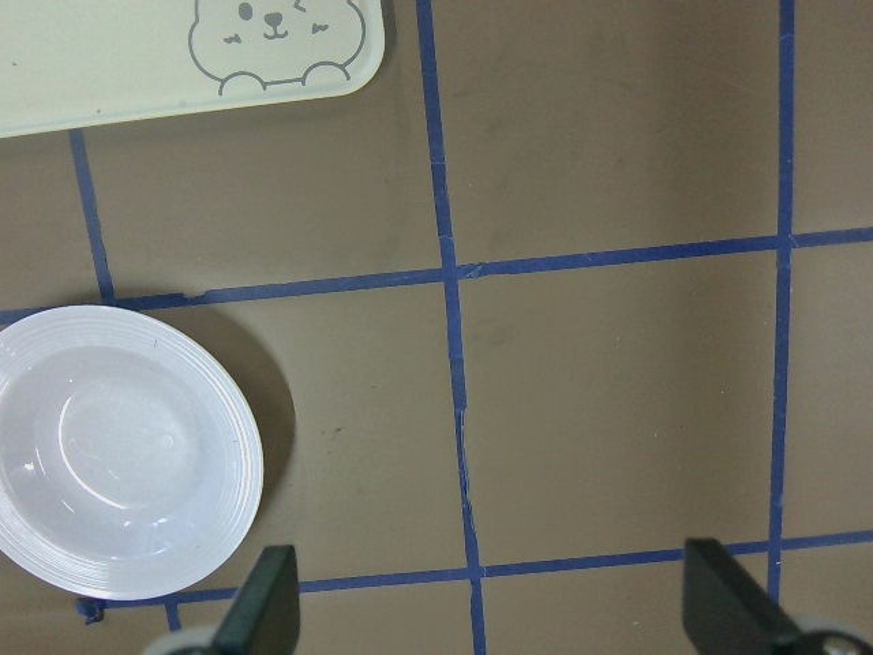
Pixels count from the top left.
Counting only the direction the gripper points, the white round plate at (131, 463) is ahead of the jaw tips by 0.312 m.
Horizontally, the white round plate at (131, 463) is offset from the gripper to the left.
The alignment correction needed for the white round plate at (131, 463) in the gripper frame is 0.246 m to the left and 0.074 m down.
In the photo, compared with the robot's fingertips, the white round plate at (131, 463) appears higher.
